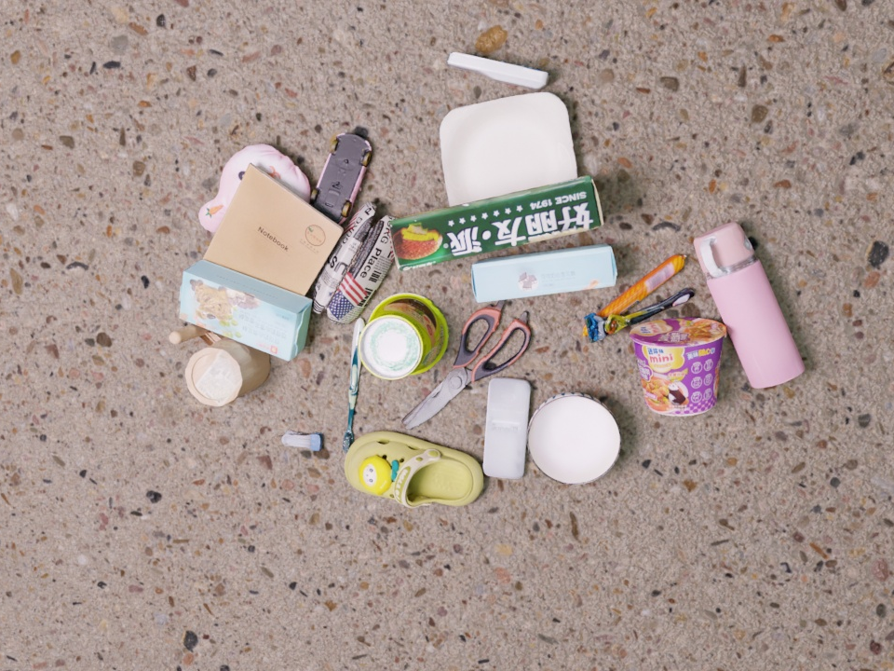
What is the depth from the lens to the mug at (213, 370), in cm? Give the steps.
Opposite edges: (168, 338), (268, 377)
True span across the view: about 14.4 cm
Span in pixels = sqrt((268 - 168)^2 + (377 - 338)^2) = 107 px
Focal length: about 850 px
Depth = focal length * true span / span in pixels = 850 * 14.4 / 107 = 114.4 cm
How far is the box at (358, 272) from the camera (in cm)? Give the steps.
Opposite edges: (390, 216), (327, 317)
True span across the view: about 15.6 cm
Span in pixels = sqrt((390 - 327)^2 + (317 - 216)^2) = 119 px
Depth = focal length * true span / span in pixels = 850 * 15.6 / 119 = 111.4 cm
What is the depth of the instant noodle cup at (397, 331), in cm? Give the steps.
Opposite edges: (358, 339), (448, 338)
True span across the view: about 11.6 cm
Span in pixels = sqrt((448 - 358)^2 + (339 - 338)^2) = 90 px
Depth = focal length * true span / span in pixels = 850 * 11.6 / 90 = 109.6 cm
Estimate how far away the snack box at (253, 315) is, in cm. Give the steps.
Opposite edges: (180, 286), (307, 334)
True span across the view: about 18.1 cm
Span in pixels = sqrt((307 - 180)^2 + (334 - 286)^2) = 136 px
Depth = focal length * true span / span in pixels = 850 * 18.1 / 136 = 113.1 cm
